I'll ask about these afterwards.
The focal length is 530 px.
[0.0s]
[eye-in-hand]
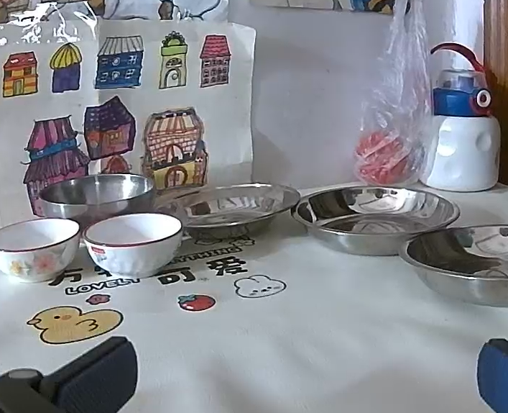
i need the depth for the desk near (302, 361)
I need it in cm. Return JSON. {"value_cm": 32.3}
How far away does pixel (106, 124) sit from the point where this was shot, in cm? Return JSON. {"value_cm": 61.4}
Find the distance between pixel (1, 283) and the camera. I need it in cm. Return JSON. {"value_cm": 44.7}
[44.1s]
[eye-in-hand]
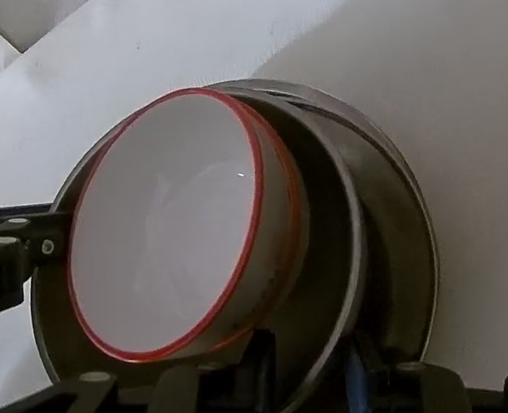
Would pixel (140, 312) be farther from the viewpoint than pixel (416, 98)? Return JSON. {"value": false}
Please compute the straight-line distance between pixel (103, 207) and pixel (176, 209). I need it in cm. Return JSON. {"value_cm": 2.8}
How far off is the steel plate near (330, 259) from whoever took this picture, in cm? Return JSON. {"value_cm": 13.2}
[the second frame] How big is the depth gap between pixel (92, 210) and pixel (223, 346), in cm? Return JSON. {"value_cm": 4.1}
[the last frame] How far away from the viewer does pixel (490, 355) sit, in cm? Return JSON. {"value_cm": 18.1}
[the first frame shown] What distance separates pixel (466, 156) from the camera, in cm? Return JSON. {"value_cm": 66.0}
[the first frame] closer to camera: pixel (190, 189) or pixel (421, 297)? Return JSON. {"value": "pixel (421, 297)"}
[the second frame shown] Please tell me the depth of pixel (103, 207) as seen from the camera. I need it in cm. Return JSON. {"value_cm": 17.1}
